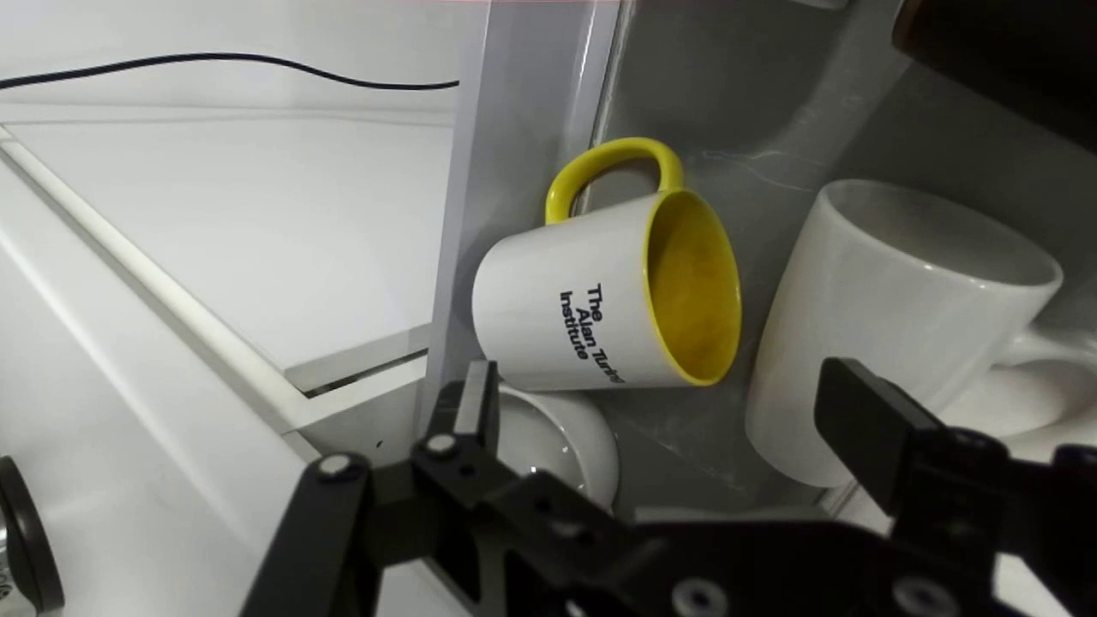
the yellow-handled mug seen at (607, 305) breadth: 117 millimetres
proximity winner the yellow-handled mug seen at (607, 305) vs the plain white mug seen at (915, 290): the plain white mug
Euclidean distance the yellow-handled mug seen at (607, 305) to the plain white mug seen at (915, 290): 99 millimetres
